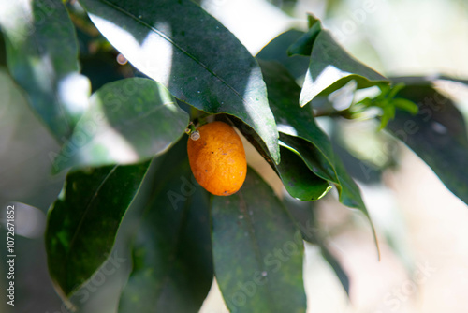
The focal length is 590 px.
**So how far away from us is the large green leaf located at (306, 134) in this picture?**
Approximately 24.8cm.

**Which of these is closer to the viewer: the surface at (267, 192) or the ripe citrus fruit?**
The ripe citrus fruit.

**Is the camera more than 20cm away from the green leaf located at (88, 221)? (Y/N)**
Y.

**please estimate depth for the surface at (196, 13)**
Approximately 24.8cm.

**I want to know how far the ripe citrus fruit located at (217, 158) is from the green leaf located at (88, 221).**
Approximately 6.9cm.

**What's the distance from my viewpoint to the surface at (176, 69)?**
Approximately 23.4cm.

**depth from camera for the surface at (39, 32)**
Approximately 23.7cm.

**Distance of the surface at (196, 13) relative to the large green leaf located at (306, 134)?**
Approximately 6.8cm.

